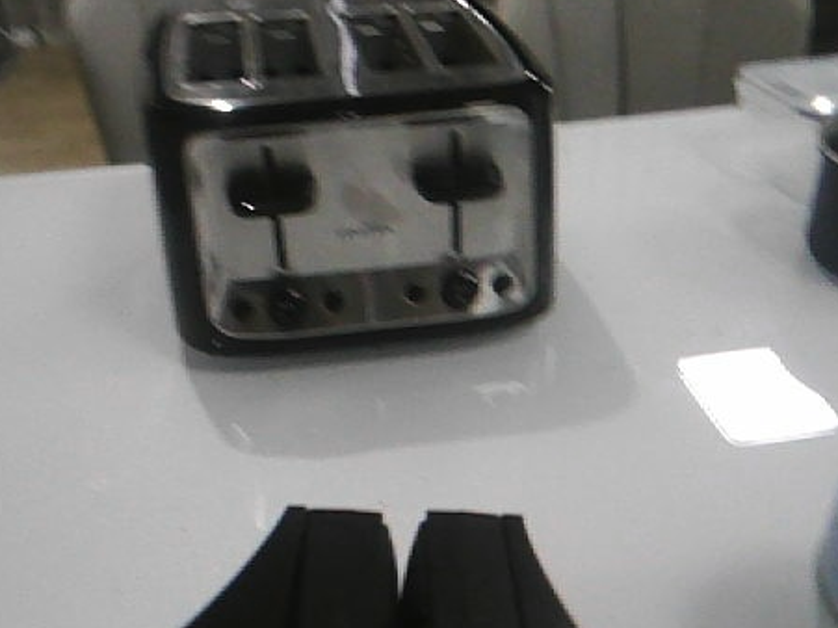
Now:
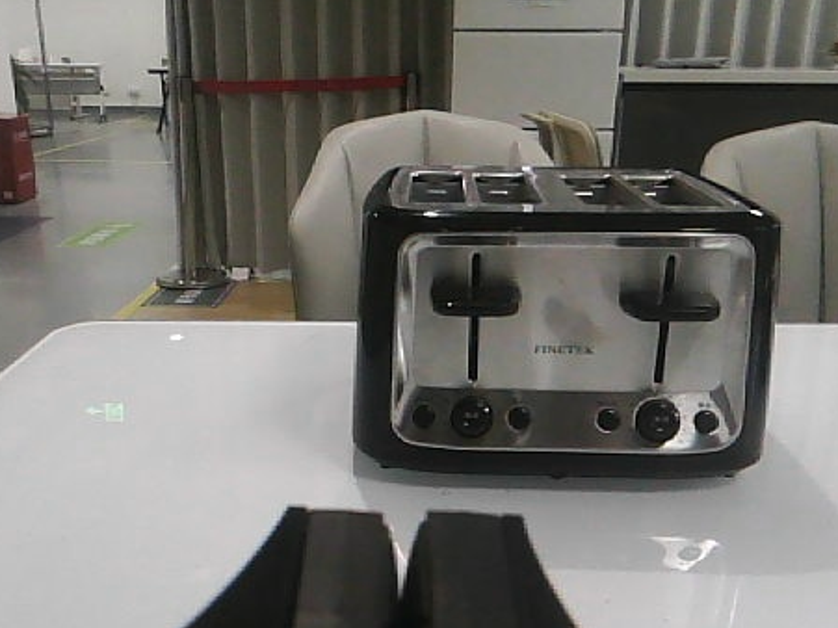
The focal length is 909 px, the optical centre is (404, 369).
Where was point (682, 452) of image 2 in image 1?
[485, 316]
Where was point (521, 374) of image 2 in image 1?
[328, 259]
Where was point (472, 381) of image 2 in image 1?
[283, 271]
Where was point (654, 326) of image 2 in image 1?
[446, 203]
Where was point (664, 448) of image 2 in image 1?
[469, 313]
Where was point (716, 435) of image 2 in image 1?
[513, 298]
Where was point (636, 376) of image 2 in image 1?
[436, 249]
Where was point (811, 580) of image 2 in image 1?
[590, 425]
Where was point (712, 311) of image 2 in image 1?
[497, 186]
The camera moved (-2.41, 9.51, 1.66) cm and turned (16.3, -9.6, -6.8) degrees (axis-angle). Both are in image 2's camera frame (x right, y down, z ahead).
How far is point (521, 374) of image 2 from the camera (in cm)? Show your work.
In image 1: (328, 259)
Lens distortion: small
Without the rotation = (328, 259) rotated by (-16.3, 9.6, 6.8) degrees = (479, 520)
Disparity in y = 520 - 374 = 146 px
Pixels from centre = 520 - 369 = 151 px
Depth = (focal length · move down - pixels from centre · move ahead) / disparity = (909 · 9.51 - 151 · 1.66) / 146 = (8644.59 - 250.66) / 146 = 8393.93 / 146 = 57.5 cm
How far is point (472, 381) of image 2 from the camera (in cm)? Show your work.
In image 1: (283, 271)
Lens distortion: small
Without the rotation = (283, 271) rotated by (-16.3, 9.6, 6.8) degrees = (433, 527)
Disparity in y = 527 - 381 = 146 px
Pixels from centre = 527 - 369 = 158 px
Depth = (focal length · move down - pixels from centre · move ahead) / disparity = (909 · 9.51 - 158 · 1.66) / 146 = (8644.59 - 262.28) / 146 = 8382.31 / 146 = 57.4 cm
